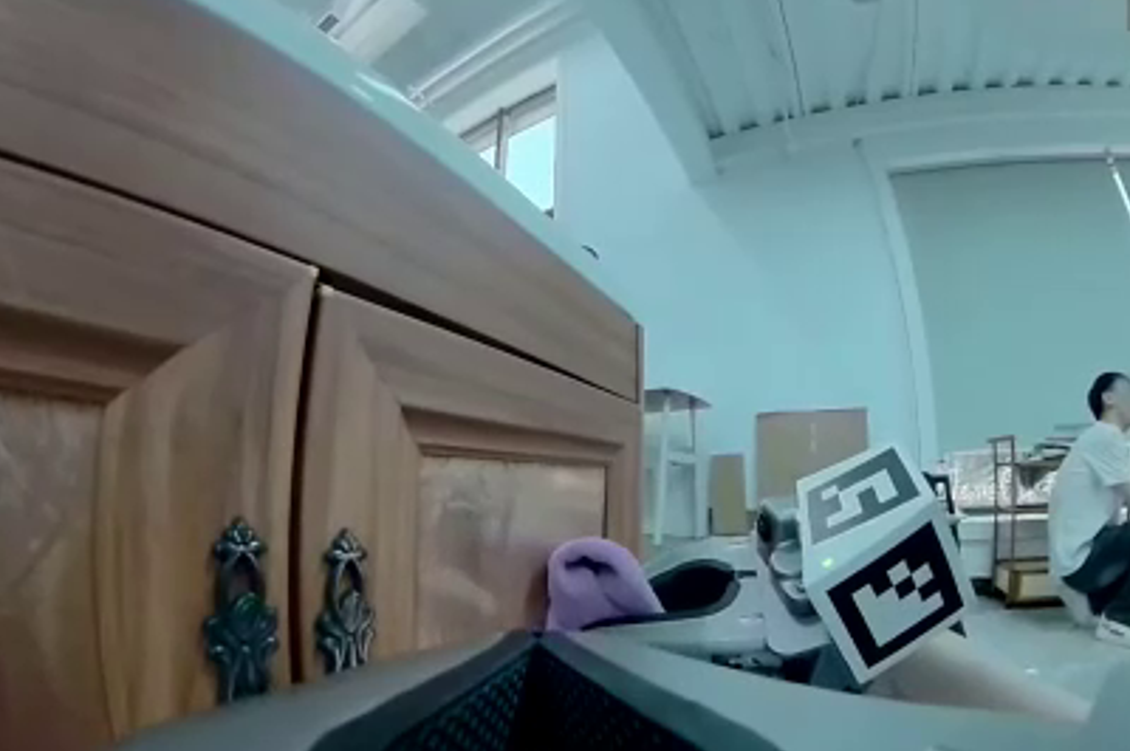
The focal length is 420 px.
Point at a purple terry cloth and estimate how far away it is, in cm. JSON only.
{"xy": [597, 577], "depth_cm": 22.5}
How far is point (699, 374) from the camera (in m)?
2.663
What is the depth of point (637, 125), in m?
2.996
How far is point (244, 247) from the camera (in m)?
0.106
